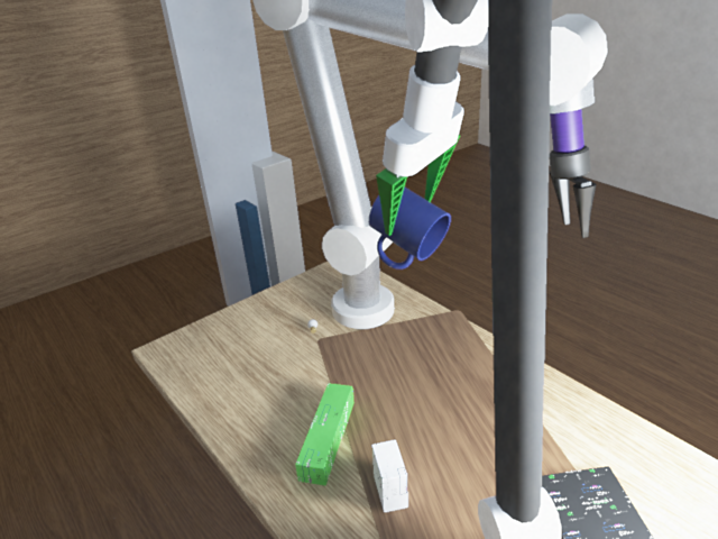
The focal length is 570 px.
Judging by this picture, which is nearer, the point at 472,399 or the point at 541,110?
the point at 541,110

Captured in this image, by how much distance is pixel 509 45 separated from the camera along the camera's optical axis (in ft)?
1.53

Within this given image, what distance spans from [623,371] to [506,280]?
6.171ft

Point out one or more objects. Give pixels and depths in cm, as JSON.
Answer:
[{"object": "mug", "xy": [411, 228], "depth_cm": 84.8}, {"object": "box", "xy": [324, 435], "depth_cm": 92.8}]

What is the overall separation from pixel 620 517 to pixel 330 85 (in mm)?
830

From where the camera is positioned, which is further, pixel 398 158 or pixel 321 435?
pixel 321 435

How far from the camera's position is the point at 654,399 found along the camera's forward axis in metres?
2.04

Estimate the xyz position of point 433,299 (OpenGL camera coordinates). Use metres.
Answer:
(0.347, -0.138, -2.651)

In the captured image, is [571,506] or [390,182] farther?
[571,506]

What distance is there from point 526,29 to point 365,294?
80.4 centimetres

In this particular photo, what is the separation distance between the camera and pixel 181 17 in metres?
2.04

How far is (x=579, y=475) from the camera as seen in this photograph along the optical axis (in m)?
0.87

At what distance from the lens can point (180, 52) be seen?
2.08 m

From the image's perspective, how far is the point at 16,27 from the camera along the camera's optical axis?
7.847 ft

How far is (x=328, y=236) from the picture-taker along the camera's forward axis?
1.15 meters

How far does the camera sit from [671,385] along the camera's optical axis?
2.09 m

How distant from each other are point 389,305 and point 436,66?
0.66m

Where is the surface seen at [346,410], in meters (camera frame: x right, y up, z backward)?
(-0.022, -0.244, -0.988)
